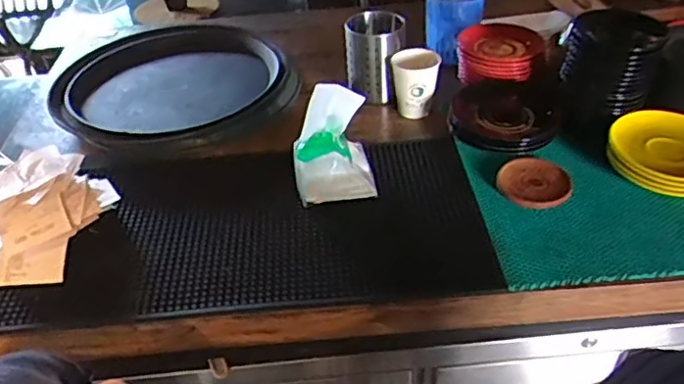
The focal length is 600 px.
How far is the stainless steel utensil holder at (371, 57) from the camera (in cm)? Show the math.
Opposite edges: (375, 9), (375, 104)
Real size ≈ 15.6 cm
Apparent size = 104 - 9 = 95 px
Distance from the camera = focal length × real size / apparent size = 600 × 15.6 / 95 = 98.5 cm
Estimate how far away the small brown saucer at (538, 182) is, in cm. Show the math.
Opposite edges: (498, 171), (571, 195)
Real size ≈ 10.6 cm
Apparent size = √((571 - 498)² + (195 - 171)²) = 77 px
Distance from the camera = focal length × real size / apparent size = 600 × 10.6 / 77 = 82.6 cm
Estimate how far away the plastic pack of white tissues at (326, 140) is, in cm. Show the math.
Opposite edges: (322, 82), (337, 201)
Real size ≈ 15.8 cm
Apparent size = √((337 - 322)² + (201 - 82)²) = 120 px
Distance from the camera = focal length × real size / apparent size = 600 × 15.8 / 120 = 79.0 cm
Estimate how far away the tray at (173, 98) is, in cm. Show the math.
Opposite edges: (49, 114), (294, 68)
Real size ≈ 42.5 cm
Apparent size = √((294 - 49)² + (114 - 68)²) = 249 px
Distance from the camera = focal length × real size / apparent size = 600 × 42.5 / 249 = 102.4 cm
